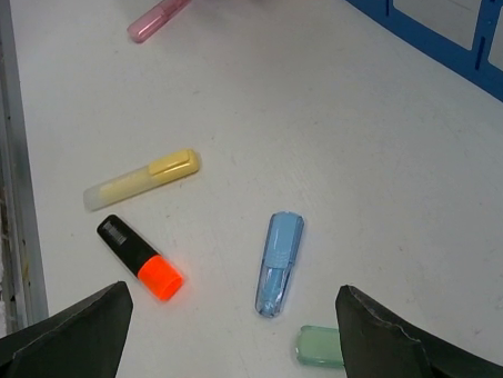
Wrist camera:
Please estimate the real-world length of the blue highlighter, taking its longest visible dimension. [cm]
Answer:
9 cm or so.
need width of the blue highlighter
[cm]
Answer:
Probably around 2 cm.
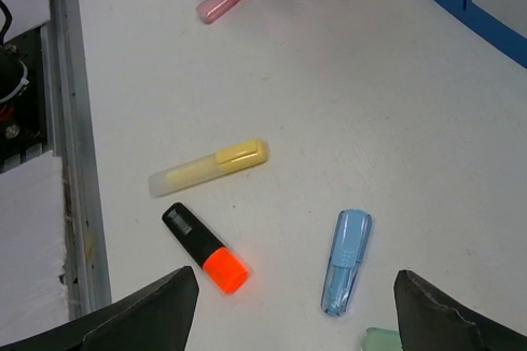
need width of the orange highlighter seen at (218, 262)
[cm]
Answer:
Probably around 3 cm.
